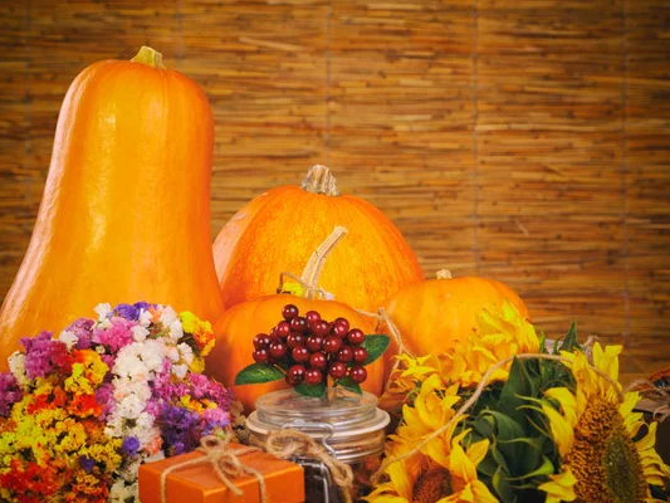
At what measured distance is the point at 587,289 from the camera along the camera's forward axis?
3.45 m

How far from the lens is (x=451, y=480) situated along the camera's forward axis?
2.36 feet

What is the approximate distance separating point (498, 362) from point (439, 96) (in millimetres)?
2766

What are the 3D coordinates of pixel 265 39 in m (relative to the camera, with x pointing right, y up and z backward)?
(-0.28, 0.85, -3.23)

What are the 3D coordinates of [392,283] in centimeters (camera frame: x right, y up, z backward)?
(9, -5, -127)

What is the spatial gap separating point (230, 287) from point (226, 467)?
0.65m

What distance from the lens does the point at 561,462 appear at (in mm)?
676

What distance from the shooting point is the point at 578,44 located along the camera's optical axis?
3.46m

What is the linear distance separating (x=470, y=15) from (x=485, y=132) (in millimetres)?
495

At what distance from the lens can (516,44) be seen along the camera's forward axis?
135 inches

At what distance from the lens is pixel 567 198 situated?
3.46m

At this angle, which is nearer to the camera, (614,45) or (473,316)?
(473,316)

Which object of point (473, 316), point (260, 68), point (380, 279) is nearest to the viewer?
point (473, 316)

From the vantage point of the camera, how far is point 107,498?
0.76 m

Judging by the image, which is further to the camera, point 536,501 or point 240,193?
point 240,193

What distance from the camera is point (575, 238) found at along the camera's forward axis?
11.3 feet

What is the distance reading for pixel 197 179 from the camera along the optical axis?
1123 millimetres

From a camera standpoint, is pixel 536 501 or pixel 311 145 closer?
pixel 536 501

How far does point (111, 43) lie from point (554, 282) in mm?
2072

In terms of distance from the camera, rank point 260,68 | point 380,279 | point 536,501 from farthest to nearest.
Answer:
point 260,68 > point 380,279 > point 536,501

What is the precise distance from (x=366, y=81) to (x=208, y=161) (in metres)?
2.27

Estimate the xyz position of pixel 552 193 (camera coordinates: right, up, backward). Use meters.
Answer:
(0.93, 0.25, -3.44)

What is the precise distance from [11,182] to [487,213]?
1.93 meters
